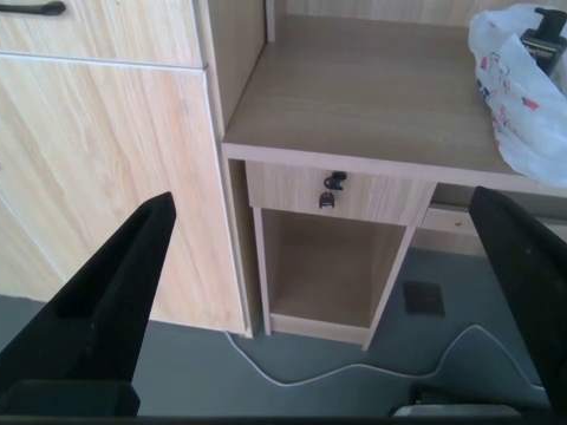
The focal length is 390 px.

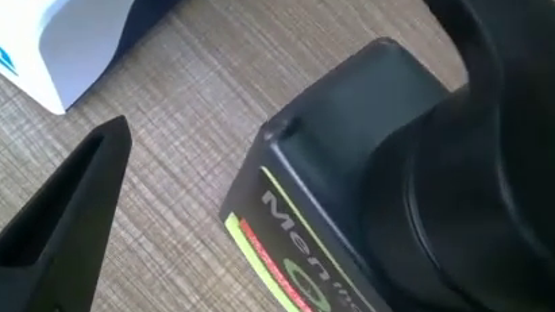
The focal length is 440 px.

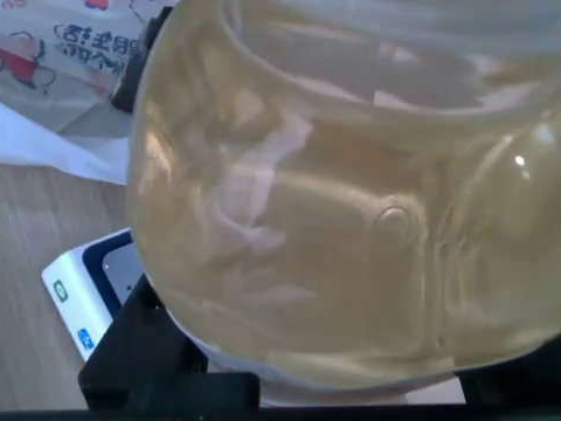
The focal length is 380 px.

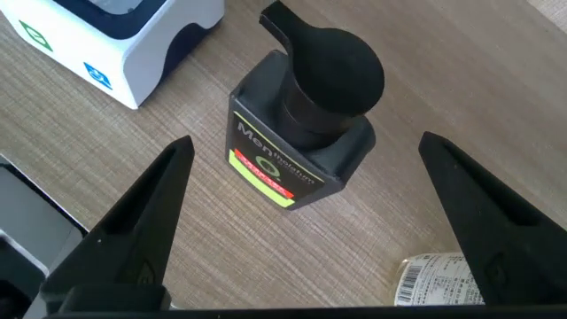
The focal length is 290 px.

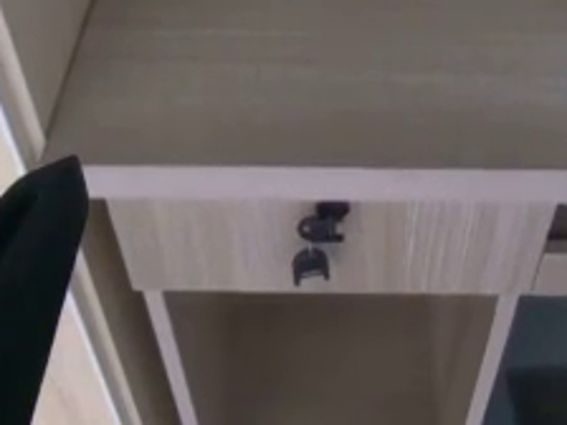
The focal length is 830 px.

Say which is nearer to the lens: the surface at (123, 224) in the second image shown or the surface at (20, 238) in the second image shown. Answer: the surface at (20, 238) in the second image shown
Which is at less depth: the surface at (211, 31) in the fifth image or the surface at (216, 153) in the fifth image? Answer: the surface at (216, 153) in the fifth image
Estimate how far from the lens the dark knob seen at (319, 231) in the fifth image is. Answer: about 52.4 cm
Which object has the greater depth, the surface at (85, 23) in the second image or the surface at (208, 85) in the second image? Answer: the surface at (208, 85) in the second image
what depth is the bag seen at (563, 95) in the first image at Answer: about 47.0 cm
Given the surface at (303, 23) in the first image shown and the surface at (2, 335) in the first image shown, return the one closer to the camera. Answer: the surface at (303, 23) in the first image shown
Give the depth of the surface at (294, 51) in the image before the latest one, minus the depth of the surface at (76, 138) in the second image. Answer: -6.8 cm
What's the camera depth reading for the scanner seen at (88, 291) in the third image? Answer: about 30.3 cm
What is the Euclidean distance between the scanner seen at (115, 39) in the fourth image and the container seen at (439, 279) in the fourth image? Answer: about 23.1 cm
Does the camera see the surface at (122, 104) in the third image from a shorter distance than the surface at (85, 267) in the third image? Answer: no
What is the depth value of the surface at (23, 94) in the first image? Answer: about 53.7 cm
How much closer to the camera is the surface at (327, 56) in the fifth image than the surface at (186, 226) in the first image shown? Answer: 14.9 cm
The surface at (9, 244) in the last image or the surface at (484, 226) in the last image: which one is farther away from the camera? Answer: the surface at (484, 226) in the last image
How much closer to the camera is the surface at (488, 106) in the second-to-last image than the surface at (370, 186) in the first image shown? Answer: 31.1 cm
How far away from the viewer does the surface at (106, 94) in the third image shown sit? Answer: about 45.2 cm
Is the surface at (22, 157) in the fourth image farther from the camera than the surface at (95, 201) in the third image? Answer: no
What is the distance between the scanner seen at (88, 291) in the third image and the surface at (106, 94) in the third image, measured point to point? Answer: about 25.8 cm
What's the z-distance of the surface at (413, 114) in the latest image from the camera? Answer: about 51.4 cm
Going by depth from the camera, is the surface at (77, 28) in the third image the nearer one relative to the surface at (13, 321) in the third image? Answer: no
